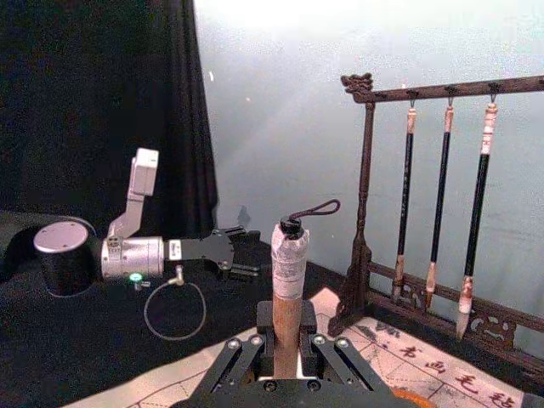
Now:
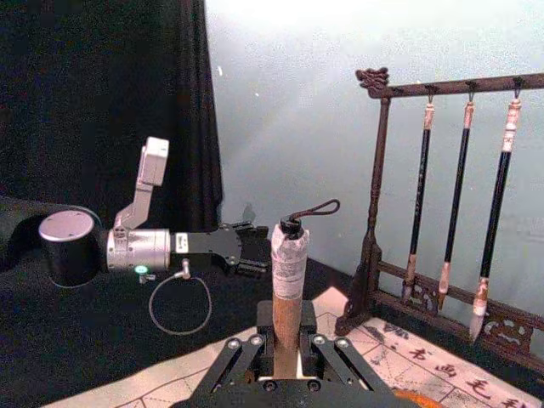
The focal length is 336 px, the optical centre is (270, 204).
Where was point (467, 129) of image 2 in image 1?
[447, 133]
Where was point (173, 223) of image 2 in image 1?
[168, 228]
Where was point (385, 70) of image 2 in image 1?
[369, 75]
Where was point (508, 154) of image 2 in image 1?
[487, 156]
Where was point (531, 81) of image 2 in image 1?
[505, 86]
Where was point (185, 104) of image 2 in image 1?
[177, 109]
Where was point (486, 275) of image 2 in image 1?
[470, 274]
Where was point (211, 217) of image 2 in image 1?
[206, 221]
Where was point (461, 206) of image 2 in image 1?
[447, 206]
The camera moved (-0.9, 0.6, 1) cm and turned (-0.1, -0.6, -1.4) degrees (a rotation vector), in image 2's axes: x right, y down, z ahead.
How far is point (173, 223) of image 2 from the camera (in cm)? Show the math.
In image 1: (168, 228)
Lens distortion: small
Corrected for the turn = (168, 228) rotated by (0.1, 0.6, 1.4) degrees = (171, 225)
Parallax in x = 171 − 173 = -2 px, too small to triangulate
Estimated depth ≈ 106.0 cm
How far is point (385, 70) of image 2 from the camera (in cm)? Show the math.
In image 1: (369, 75)
Lens distortion: small
Corrected for the turn = (369, 75) rotated by (0.1, 0.6, 1.4) degrees = (376, 76)
Parallax in x = 376 − 385 = -9 px, too small to triangulate
Estimated depth ≈ 43.3 cm
